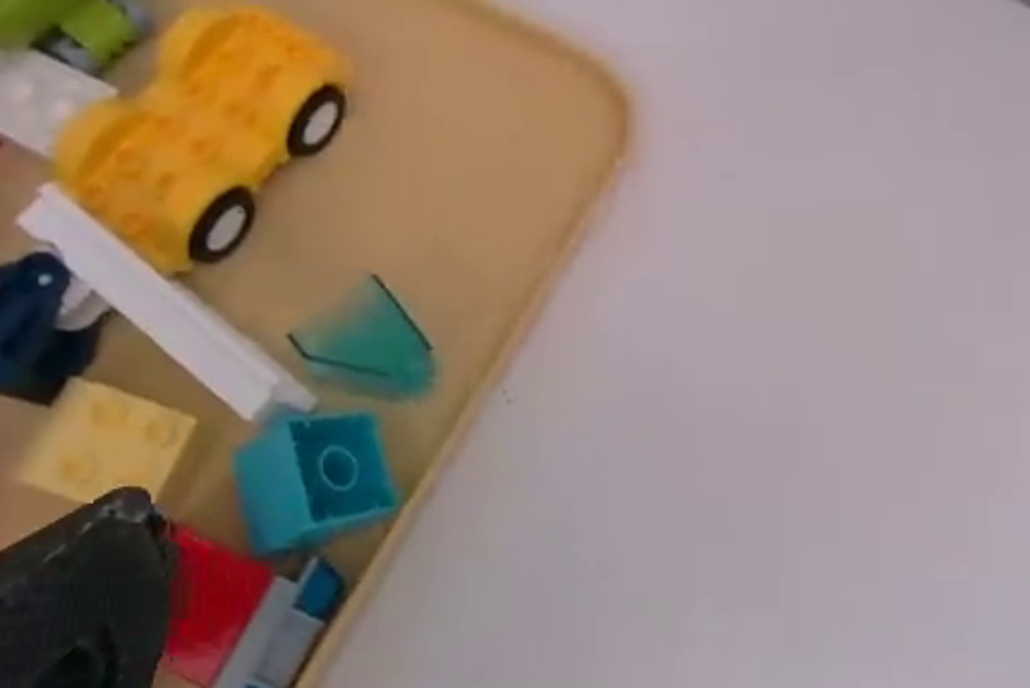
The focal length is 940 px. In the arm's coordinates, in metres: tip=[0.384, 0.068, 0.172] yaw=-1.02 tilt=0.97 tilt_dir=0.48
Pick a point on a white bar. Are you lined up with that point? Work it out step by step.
White bar: pixel (164, 303)
Where the gripper would land if lowered straight down: (543, 661)
Gap right in the image ≈ -0.112 m
Gap up in the image ≈ 0.087 m
Image right, in the arm's axes = (cos(yaw), sin(yaw)) = (cos(-1.02), sin(-1.02)) = (0.523, -0.852)
Image up, in the arm's axes = (-sin(yaw), cos(yaw)) = (0.852, 0.523)
Move = gap right * image right + gap up * image up = -0.112 * (0.523, -0.852) + 0.087 * (0.852, 0.523) = (0.016, 0.141) m
New position = tip + move = (0.384, 0.068) + (0.016, 0.141) = (0.400, 0.209) m
Length of the move = sqrt(0.016^2 + 0.141^2) = 0.142 m
Lined up (within 0.02 m)? 0.142 >= 0.02, so no
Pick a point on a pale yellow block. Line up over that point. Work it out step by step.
Pale yellow block: pixel (108, 442)
Where the gripper would land if lowered straight down: (543, 661)
Gap right in the image ≈ -0.129 m
Gap up in the image ≈ 0.054 m
Image right, in the arm's axes = (cos(yaw), sin(yaw)) = (cos(-1.02), sin(-1.02)) = (0.523, -0.852)
Image up, in the arm's axes = (-sin(yaw), cos(yaw)) = (0.852, 0.523)
Move = gap right * image right + gap up * image up = -0.129 * (0.523, -0.852) + 0.054 * (0.852, 0.523) = (-0.021, 0.138) m
New position = tip + move = (0.384, 0.068) + (-0.021, 0.138) = (0.363, 0.206) m
Length of the move = sqrt((-0.021)^2 + 0.138^2) = 0.140 m
Lined up to begin with (within 0.02 m)? 0.140 >= 0.02, so no
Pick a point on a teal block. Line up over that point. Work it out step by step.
Teal block: pixel (314, 478)
Where the gripper would land if lowered straight down: (543, 661)
Gap right in the image ≈ -0.068 m
Gap up in the image ≈ 0.045 m
Image right, in the arm's axes = (cos(yaw), sin(yaw)) = (cos(-1.02), sin(-1.02)) = (0.523, -0.852)
Image up, in the arm's axes = (-sin(yaw), cos(yaw)) = (0.852, 0.523)
Move = gap right * image right + gap up * image up = -0.068 * (0.523, -0.852) + 0.045 * (0.852, 0.523) = (0.003, 0.081) m
New position = tip + move = (0.384, 0.068) + (0.003, 0.081) = (0.387, 0.149) m
Length of the move = sqrt(0.003^2 + 0.081^2) = 0.081 m
Lined up to begin with (within 0.02 m)? 0.081 >= 0.02, so no
